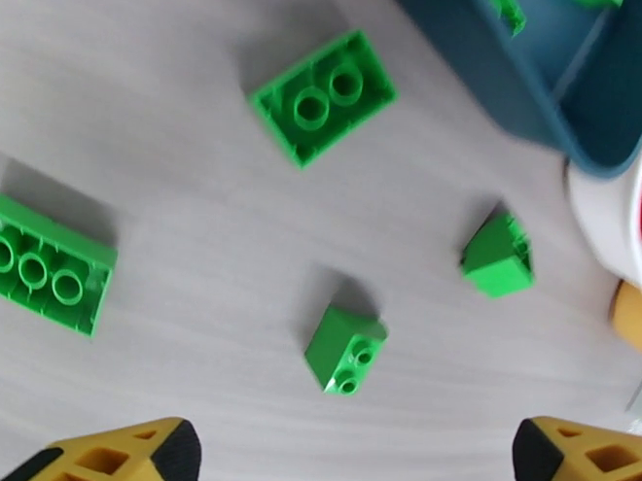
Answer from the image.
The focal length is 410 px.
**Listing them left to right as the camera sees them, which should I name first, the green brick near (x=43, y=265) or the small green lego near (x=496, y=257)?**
the green brick

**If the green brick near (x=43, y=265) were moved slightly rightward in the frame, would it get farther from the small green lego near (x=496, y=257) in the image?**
no

